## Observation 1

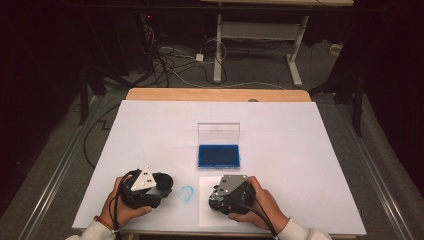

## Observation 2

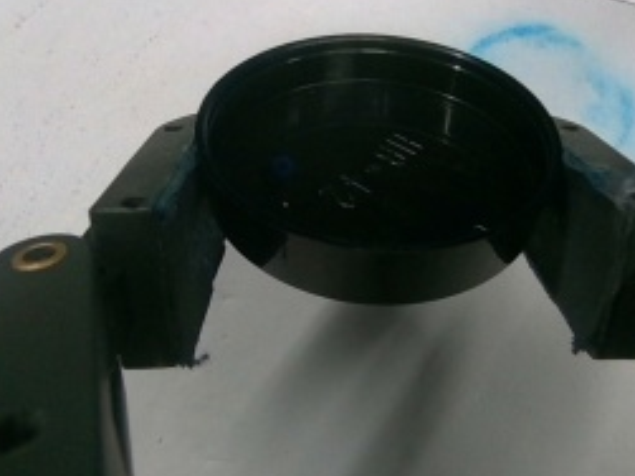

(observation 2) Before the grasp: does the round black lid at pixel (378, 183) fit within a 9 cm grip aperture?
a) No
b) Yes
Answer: b)
